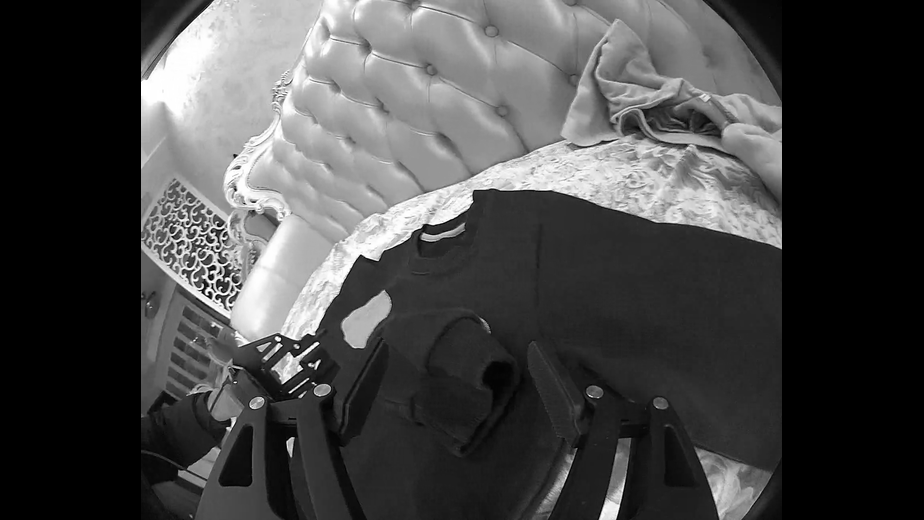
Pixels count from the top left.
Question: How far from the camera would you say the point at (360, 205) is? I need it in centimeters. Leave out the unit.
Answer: 65.2

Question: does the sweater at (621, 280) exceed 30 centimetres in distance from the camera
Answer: no

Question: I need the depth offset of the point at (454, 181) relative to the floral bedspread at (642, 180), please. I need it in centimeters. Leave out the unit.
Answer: 32.7

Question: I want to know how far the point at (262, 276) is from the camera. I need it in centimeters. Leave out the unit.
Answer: 67.1

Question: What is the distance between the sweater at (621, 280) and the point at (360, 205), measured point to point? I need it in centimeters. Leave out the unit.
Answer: 68.1

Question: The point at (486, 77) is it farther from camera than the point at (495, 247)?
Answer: yes

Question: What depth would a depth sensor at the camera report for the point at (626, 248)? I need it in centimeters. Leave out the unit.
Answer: 13.5

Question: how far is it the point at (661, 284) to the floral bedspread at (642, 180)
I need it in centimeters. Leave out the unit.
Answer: 11.8

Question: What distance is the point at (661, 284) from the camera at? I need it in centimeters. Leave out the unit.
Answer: 10.6

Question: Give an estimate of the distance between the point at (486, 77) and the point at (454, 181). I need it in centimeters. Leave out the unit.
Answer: 23.6

